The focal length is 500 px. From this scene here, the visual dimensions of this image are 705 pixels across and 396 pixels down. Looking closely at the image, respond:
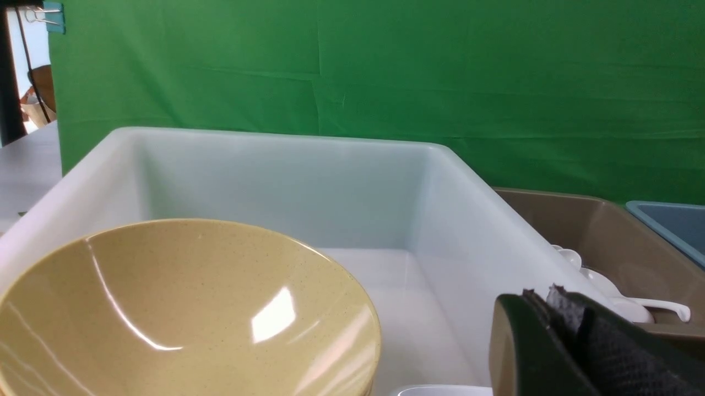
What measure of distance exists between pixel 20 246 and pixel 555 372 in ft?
1.180

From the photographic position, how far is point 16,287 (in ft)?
0.967

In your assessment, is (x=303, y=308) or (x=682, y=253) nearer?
(x=303, y=308)

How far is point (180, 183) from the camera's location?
2.058 feet

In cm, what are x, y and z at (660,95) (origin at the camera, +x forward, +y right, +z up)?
(64.6, 39.5, 14.0)

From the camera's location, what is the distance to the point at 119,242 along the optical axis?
373 millimetres

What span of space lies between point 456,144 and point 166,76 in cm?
38.6

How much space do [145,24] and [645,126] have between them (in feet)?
2.137

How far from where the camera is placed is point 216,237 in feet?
1.354

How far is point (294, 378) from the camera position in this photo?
35.2cm

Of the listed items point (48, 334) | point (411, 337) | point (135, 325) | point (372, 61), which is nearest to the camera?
point (48, 334)

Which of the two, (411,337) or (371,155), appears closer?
(411,337)

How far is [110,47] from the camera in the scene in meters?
0.616

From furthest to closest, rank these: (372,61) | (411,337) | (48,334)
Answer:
1. (372,61)
2. (411,337)
3. (48,334)

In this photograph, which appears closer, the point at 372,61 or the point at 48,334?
the point at 48,334

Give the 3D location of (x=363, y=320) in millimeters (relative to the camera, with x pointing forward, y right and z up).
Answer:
(347, 6, -82)

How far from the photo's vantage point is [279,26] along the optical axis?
0.610 m

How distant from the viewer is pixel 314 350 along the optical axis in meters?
0.361

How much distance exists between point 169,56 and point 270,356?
0.421 meters

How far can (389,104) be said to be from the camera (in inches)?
25.59

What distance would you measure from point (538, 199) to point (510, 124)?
0.370 feet

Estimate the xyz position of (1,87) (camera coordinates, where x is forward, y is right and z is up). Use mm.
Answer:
(1059, -751, 249)

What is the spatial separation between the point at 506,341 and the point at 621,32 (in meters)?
0.637
